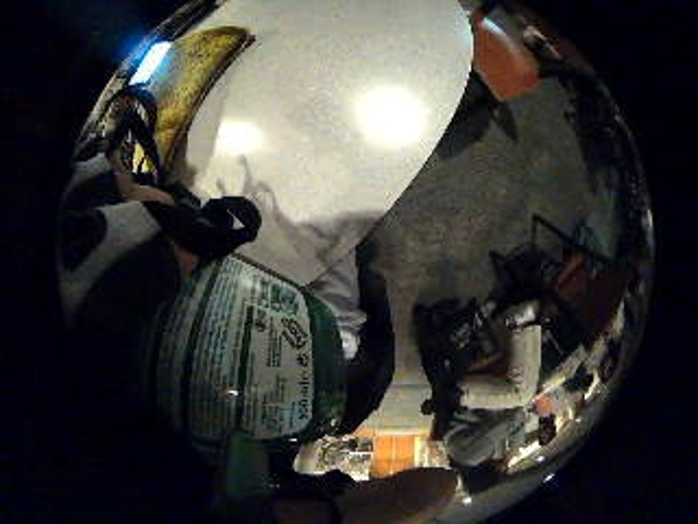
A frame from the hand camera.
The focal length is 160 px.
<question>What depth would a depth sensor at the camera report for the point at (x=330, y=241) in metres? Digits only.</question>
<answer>0.126</answer>
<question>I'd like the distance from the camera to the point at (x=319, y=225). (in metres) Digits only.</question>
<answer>0.120</answer>
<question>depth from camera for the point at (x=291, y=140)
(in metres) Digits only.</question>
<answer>0.095</answer>
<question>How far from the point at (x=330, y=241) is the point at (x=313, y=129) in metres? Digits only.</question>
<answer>0.081</answer>
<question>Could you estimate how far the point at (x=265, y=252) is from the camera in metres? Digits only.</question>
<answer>0.137</answer>
